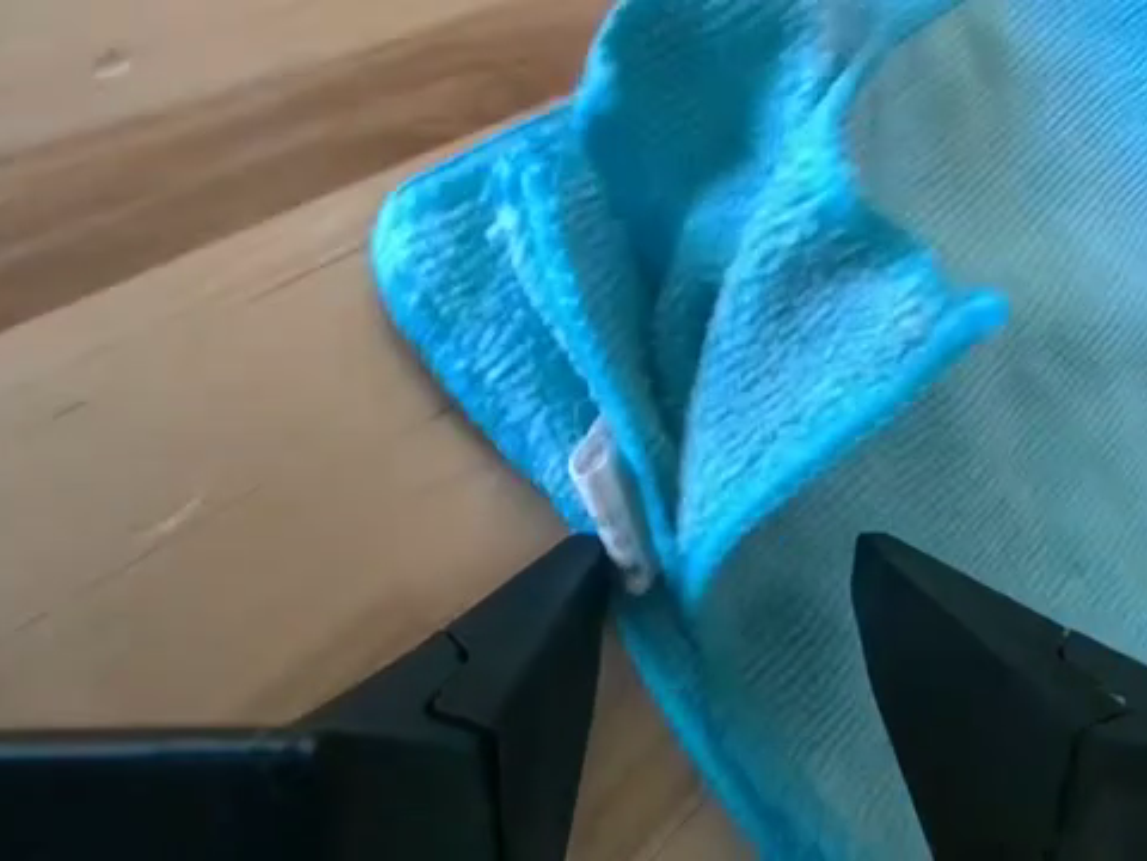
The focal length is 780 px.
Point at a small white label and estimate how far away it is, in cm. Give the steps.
Pixel: (610, 508)
Edge pixels: (583, 438), (641, 592)
Size in the image = √((641 - 583)² + (592 - 438)²) = 165 px
Real size ≈ 2.1 cm
Distance = focal length × real size / size in the image = 780 × 2.1 / 165 = 9.9 cm
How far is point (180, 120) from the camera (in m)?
0.093
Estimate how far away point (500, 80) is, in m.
0.116
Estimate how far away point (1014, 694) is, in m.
0.067
